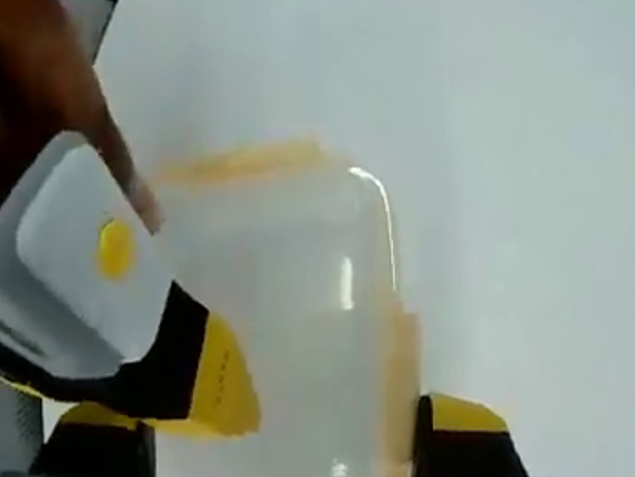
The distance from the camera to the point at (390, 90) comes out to 8.5 inches.
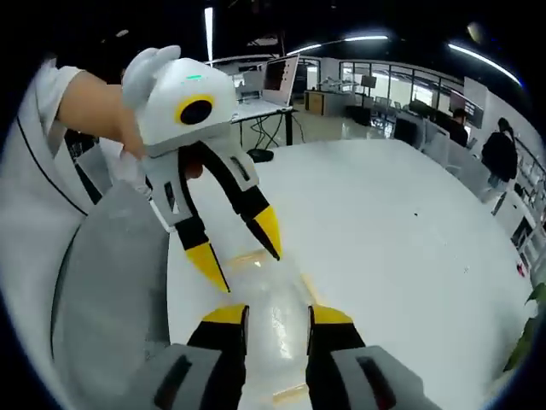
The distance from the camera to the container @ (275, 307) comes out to 9.6 inches.
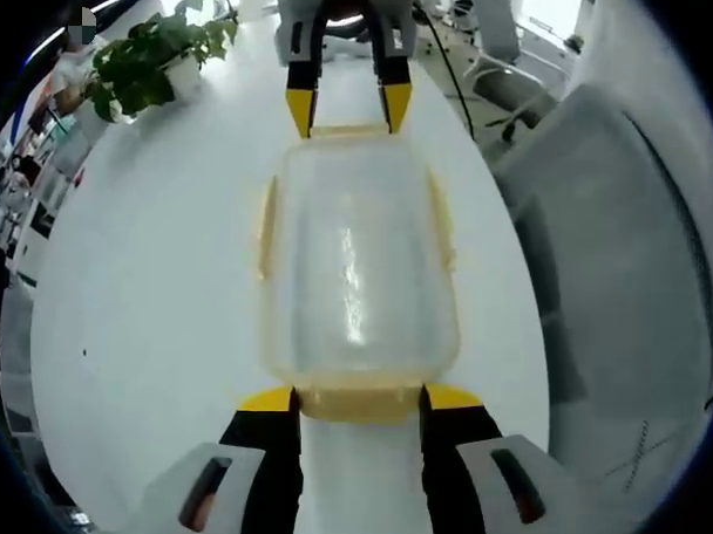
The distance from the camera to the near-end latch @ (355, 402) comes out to 4.3 inches.
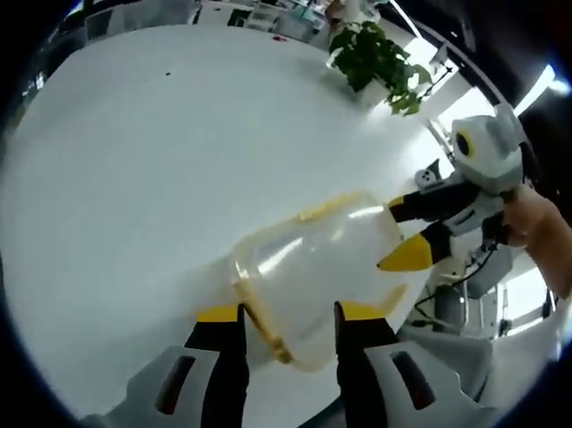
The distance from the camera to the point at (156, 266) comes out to 5.6 inches.
